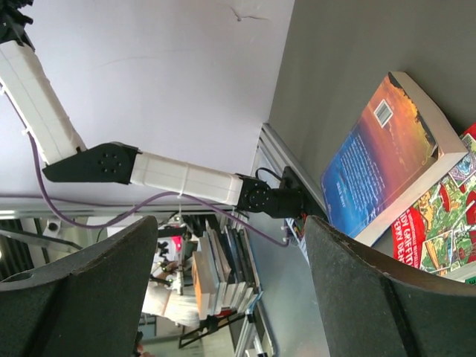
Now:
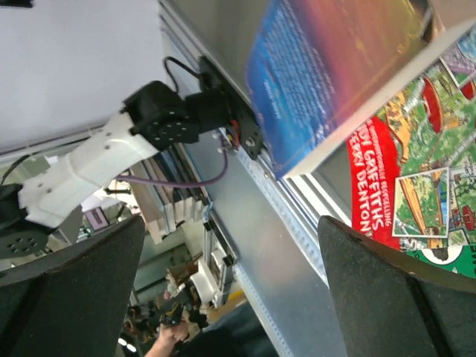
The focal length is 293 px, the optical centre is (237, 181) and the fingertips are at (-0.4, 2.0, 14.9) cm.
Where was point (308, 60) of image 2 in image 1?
[370, 169]
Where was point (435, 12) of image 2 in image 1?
[438, 145]
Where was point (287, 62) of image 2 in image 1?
[355, 170]
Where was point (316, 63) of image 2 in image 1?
[374, 171]
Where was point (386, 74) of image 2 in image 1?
[415, 176]
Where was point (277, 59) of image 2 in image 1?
[348, 169]
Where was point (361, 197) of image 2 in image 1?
[399, 259]
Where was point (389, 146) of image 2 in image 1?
[419, 224]
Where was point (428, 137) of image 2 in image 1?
[442, 215]
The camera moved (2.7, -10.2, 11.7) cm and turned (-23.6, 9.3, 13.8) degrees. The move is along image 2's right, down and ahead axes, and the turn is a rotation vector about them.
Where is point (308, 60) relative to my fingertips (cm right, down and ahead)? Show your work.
In image 1: (370, 169)
Lens distortion: small
Without the rotation = (370, 169) rotated by (23.6, -9.3, -13.8) degrees = (307, 15)
Disparity in y = 15 − 60 = -45 px
Pixels from centre = 15 − 181 = -166 px
Depth = (focal length × move down − pixels from centre × move ahead) / disparity = (293 × (-10.2) − (-166) × 11.7) / (-45) = (-2988.6 − (-1942.2)) / (-45) = -1046.4 / (-45) = 23.3 cm
Right of the camera = (x − centre x) × depth / focal length = (308 − 237) × 23.3 / 293 = 5.6 cm
Down from the camera = (y − centre y) × depth / focal length = (60 − 181) × 23.3 / 293 = -9.6 cm
Offset = (right, down, depth) − fingertips = (5.6, -9.6, 23.3) − (-0.4, 2.0, 14.9) = (6.0, -11.6, 8.4) cm
Between the fingers? no
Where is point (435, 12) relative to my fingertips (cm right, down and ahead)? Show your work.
In image 1: (438, 145)
Lens distortion: small
Without the rotation = (438, 145) rotated by (23.6, -9.3, -13.8) degrees = (373, -29)
Disparity in x = 373 − 435 = -62 px
Pixels from centre = 373 − 237 = 136 px
Depth = (focal length × move right − pixels from centre × move ahead) / disparity = (293 × 2.7 − 136 × 11.7) / (-62) = (791.1 − 1591.2) / (-62) = -800.1 / (-62) = 12.9 cm
Right of the camera ≈ 8.8 cm
Down from the camera ≈ -7.6 cm
Offset = (right, down, depth) − fingertips = (8.8, -7.6, 12.9) − (-0.4, 2.0, 14.9) = (9.2, -9.6, -2.0) cm
Between the fingers? no
